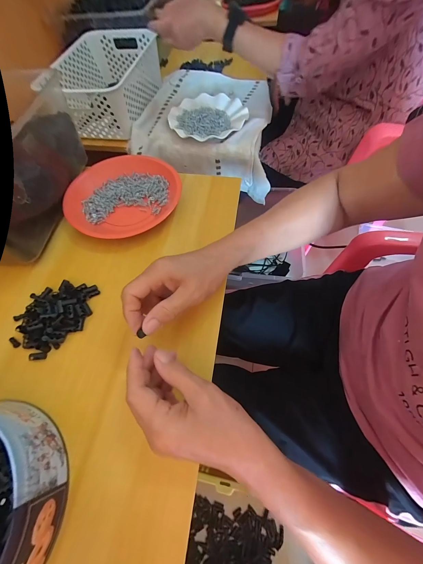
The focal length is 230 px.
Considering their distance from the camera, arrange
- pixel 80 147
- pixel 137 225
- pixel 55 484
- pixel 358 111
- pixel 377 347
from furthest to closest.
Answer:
pixel 358 111 > pixel 80 147 > pixel 137 225 > pixel 377 347 > pixel 55 484

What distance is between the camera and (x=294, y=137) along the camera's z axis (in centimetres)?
63.2

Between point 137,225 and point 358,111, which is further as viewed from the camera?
point 358,111

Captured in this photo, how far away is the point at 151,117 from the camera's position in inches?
23.45

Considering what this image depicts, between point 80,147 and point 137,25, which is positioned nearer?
point 80,147

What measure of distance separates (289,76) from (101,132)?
43.4 cm

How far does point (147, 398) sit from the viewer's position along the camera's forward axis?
19.6 centimetres

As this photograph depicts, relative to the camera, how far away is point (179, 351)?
29.9 cm

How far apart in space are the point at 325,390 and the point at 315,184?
315 millimetres

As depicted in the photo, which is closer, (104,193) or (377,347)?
(377,347)

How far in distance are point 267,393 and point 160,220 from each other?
1.091 ft

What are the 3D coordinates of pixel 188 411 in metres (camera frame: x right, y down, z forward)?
(-0.020, 0.109, 0.194)

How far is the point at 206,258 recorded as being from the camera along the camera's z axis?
0.858 ft

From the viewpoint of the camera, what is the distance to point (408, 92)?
1.695ft

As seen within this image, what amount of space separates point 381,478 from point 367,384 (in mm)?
124

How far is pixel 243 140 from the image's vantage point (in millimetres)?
519

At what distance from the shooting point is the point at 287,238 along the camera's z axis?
12.83 inches

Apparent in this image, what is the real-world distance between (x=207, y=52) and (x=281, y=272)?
700mm

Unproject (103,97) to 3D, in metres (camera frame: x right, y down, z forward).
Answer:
(-0.224, -0.383, 0.481)

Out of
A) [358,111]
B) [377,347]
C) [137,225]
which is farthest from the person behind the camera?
[358,111]

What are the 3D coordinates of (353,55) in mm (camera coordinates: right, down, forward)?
(268, -427, 436)

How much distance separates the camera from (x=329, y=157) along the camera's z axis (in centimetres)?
61.3

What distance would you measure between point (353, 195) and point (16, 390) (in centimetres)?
47.4
